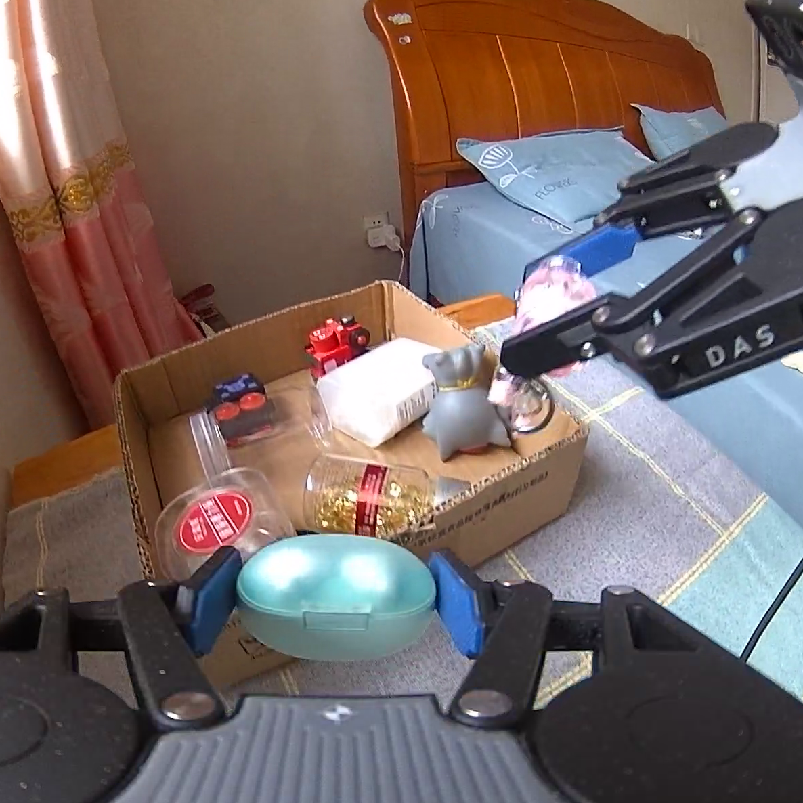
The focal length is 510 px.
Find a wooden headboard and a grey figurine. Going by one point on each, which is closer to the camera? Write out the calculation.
Wooden headboard: at (479, 63), depth ~ 109.2 cm
Grey figurine: at (461, 421), depth ~ 32.6 cm
Compare the depths: 32.6 < 109.2
Closer: grey figurine
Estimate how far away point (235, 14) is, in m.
0.92
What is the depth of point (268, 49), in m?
1.01
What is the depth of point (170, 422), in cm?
41.8
